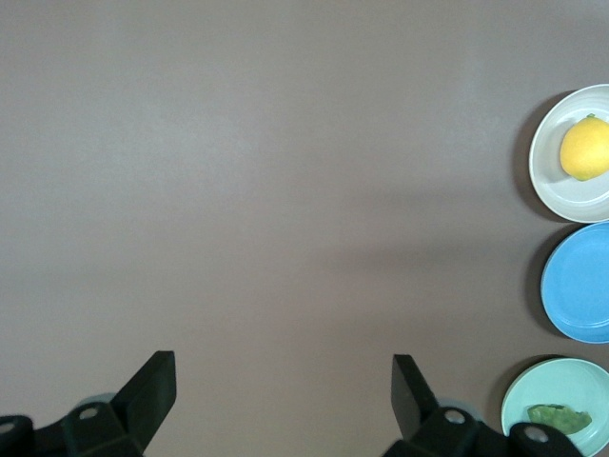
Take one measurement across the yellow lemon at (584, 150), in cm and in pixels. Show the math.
Physical size ~ 8.5 cm
Edge pixels: (584, 118), (584, 180)
Size in the image = 180 - 118 = 62 px
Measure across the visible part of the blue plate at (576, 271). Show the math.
Physical size ~ 17.4 cm
Edge pixels: (575, 232), (575, 339)
Size in the image = 339 - 232 = 107 px
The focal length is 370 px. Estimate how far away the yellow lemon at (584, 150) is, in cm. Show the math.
Depth = focal length * physical size / size in the image = 370 * 8.5 / 62 = 50.7 cm
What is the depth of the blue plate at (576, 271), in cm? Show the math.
Depth = focal length * physical size / size in the image = 370 * 17.4 / 107 = 60.2 cm
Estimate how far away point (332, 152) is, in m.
0.549
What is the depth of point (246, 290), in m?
0.583
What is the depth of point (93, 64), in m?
0.522
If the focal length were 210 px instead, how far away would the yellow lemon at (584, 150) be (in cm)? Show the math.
Depth = focal length * physical size / size in the image = 210 * 8.5 / 62 = 28.8 cm
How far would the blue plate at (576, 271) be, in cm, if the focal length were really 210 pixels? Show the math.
Depth = focal length * physical size / size in the image = 210 * 17.4 / 107 = 34.1 cm
